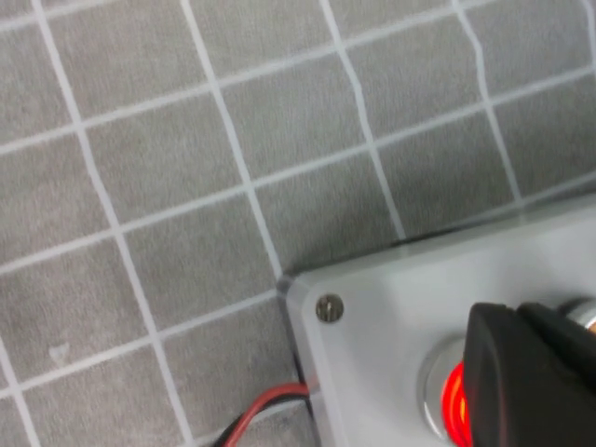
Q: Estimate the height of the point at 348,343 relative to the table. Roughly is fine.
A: 0.07 m.
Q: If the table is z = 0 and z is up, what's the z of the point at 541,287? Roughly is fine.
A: 0.07 m.
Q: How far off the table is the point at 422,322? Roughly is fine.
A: 0.07 m.
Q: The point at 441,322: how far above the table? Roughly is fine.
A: 0.07 m.
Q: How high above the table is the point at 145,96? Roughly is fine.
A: 0.00 m.
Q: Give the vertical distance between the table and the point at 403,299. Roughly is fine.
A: 0.07 m.
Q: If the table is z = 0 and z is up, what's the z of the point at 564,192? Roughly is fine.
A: 0.00 m.
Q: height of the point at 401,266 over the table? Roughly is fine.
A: 0.07 m.
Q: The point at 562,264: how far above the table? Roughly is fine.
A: 0.07 m.
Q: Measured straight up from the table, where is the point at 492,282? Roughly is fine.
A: 0.07 m.
